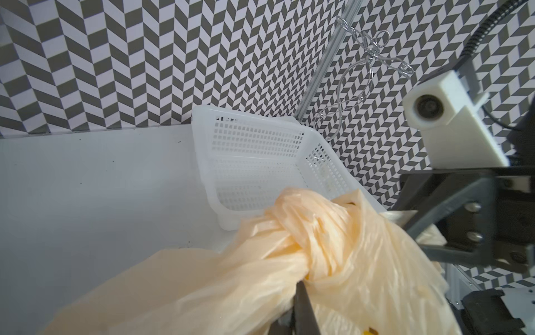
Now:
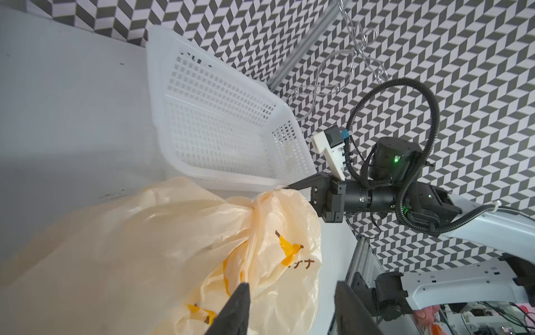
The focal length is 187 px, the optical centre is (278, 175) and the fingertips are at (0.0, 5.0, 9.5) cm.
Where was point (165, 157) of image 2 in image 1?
[213, 209]
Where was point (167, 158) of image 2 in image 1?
[215, 210]
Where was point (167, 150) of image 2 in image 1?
[215, 202]
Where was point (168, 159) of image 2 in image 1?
[215, 211]
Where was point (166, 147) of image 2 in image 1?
[214, 200]
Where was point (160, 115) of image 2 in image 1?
[206, 173]
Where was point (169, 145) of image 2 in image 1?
[216, 197]
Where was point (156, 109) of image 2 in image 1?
[202, 171]
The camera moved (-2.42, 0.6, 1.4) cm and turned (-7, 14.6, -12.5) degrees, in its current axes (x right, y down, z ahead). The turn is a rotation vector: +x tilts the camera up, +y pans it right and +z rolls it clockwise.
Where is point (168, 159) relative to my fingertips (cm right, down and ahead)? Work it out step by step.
Match in image 1: (215, 211)
Lens distortion: small, but non-square pixels can throw off triangulation
Depth ≈ 23.8 cm
Right of the camera ≈ -14.2 cm
Down from the camera ≈ -1.9 cm
Offset = (right, down, depth) − fingertips = (-14.2, -1.9, 23.8) − (0.0, 5.0, 9.5) = (-14.2, -6.9, 14.3) cm
Between the fingers? no
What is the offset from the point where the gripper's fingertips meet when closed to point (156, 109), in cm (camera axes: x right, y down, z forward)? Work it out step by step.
Match in image 1: (202, 171)
Lens distortion: small, but non-square pixels can throw off triangulation
Depth ≈ 25.4 cm
Right of the camera ≈ -16.8 cm
Down from the camera ≈ -8.4 cm
Offset = (right, down, depth) − fingertips = (-16.8, -8.4, 25.4) − (0.0, 5.0, 9.5) = (-16.8, -13.4, 15.9) cm
Between the fingers? no
